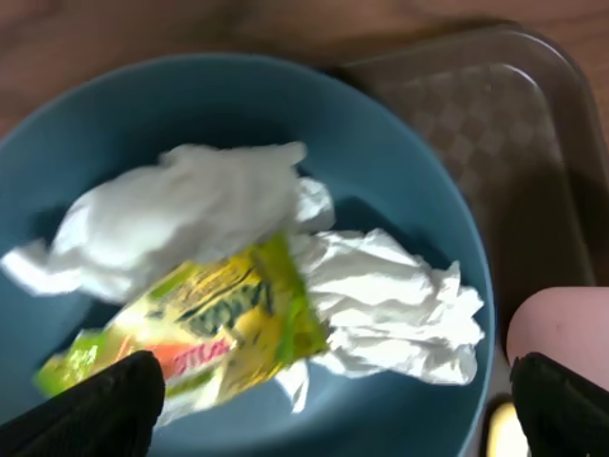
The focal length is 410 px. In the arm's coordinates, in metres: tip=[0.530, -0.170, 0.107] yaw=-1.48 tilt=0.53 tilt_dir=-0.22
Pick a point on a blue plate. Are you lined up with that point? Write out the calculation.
Blue plate: pixel (4, 216)
Going straight down, the gripper lands at: (308, 331)
Gap right in the picture ≈ -0.112 m
Gap up in the picture ≈ 0.039 m
Picture right, in the arm's axes = (cos(yaw), sin(yaw)) = (cos(-1.48), sin(-1.48)) = (0.091, -0.996)
Picture up, in the arm's axes = (-sin(yaw), cos(yaw)) = (0.996, 0.091)
Move = gap right × picture right + gap up × picture up = -0.112 × (0.091, -0.996) + 0.039 × (0.996, 0.091) = (0.029, 0.115) m
Target = tip + move = (0.530, -0.170) + (0.029, 0.115) = (0.559, -0.055) m
Length of the move = √(0.029² + 0.115²) = 0.119 m
Lined up (within 0.02 m)? 0.119 ≥ 0.02, so no
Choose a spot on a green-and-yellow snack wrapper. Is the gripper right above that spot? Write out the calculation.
Green-and-yellow snack wrapper: pixel (213, 323)
Going straight down, the gripper lands at: (308, 331)
Gap right in the picture ≈ -0.033 m
Gap up in the picture ≈ 0.001 m
Picture right, in the arm's axes = (cos(yaw), sin(yaw)) = (cos(-1.48), sin(-1.48)) = (0.091, -0.996)
Picture up, in the arm's axes = (-sin(yaw), cos(yaw)) = (0.996, 0.091)
Move = gap right × picture right + gap up × picture up = -0.033 × (0.091, -0.996) + 0.001 × (0.996, 0.091) = (-0.002, 0.033) m
Target = tip + move = (0.530, -0.170) + (-0.002, 0.033) = (0.528, -0.137) m
Length of the move = √((-0.002)² + 0.033²) = 0.033 m
Lined up (within 0.02 m)? 0.033 ≥ 0.02, so no
